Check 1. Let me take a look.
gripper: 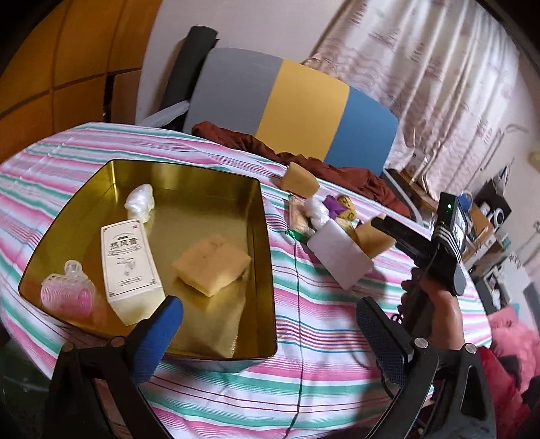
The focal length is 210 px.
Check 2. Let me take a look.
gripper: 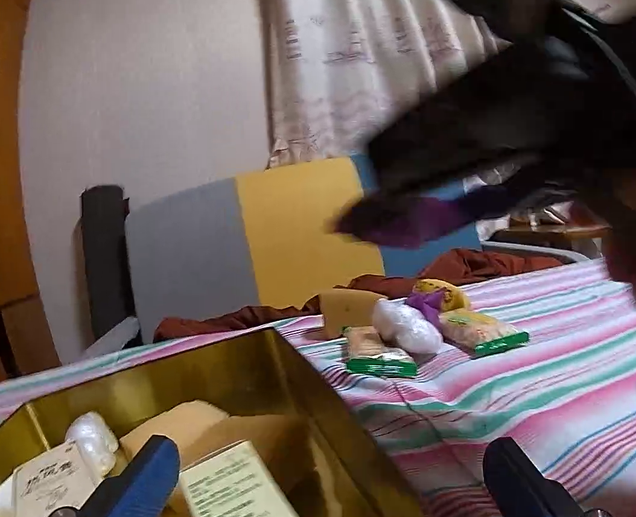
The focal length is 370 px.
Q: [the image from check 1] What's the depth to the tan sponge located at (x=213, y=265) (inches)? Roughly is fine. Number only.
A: 8
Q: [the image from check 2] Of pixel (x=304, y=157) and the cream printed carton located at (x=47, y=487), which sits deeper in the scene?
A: pixel (x=304, y=157)
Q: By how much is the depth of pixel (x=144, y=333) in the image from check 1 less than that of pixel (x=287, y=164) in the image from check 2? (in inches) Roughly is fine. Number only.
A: 49
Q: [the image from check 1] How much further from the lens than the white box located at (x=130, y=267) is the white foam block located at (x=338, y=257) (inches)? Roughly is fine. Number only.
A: 5
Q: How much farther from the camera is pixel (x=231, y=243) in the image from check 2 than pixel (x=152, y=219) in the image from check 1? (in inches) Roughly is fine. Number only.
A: 31
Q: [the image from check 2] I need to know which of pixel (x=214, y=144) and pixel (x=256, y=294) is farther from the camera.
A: pixel (x=214, y=144)
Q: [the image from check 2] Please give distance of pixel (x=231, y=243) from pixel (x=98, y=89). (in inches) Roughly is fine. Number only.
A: 37
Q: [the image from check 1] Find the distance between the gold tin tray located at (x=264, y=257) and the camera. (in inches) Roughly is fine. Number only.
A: 9
